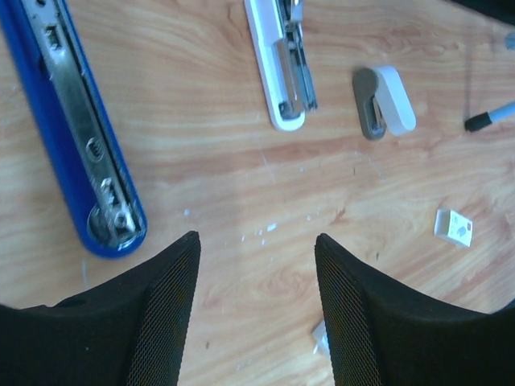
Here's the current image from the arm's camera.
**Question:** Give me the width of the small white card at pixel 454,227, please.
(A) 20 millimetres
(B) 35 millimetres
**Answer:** (B) 35 millimetres

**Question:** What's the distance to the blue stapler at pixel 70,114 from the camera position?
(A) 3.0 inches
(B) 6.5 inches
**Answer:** (B) 6.5 inches

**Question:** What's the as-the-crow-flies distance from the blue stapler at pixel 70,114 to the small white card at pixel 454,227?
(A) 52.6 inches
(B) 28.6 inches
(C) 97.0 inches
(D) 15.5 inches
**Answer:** (D) 15.5 inches

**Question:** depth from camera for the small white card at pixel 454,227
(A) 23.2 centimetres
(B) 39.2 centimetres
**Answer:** (B) 39.2 centimetres

